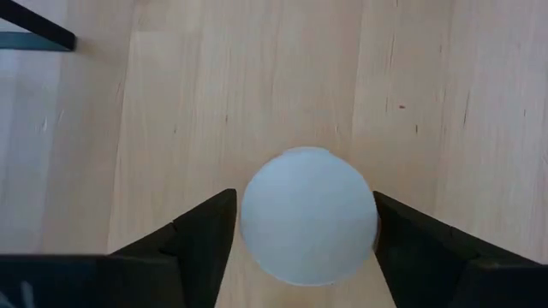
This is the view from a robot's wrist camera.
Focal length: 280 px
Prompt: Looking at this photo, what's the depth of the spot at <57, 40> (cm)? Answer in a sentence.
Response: From the viewpoint of this photo, the spot at <57, 40> is 16.7 cm away.

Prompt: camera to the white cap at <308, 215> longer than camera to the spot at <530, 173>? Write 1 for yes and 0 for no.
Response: 0

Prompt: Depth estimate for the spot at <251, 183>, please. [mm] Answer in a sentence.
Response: The distance from the camera to the spot at <251, 183> is 94 mm.

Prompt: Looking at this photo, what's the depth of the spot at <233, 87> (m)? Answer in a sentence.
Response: From where the picture was taken, the spot at <233, 87> is about 0.164 m away.

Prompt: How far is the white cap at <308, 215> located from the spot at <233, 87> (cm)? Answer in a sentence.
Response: The Euclidean distance from the white cap at <308, 215> to the spot at <233, 87> measures 10.2 cm.

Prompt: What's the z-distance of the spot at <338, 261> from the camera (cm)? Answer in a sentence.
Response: The distance between the lens and the spot at <338, 261> is 8.8 cm.

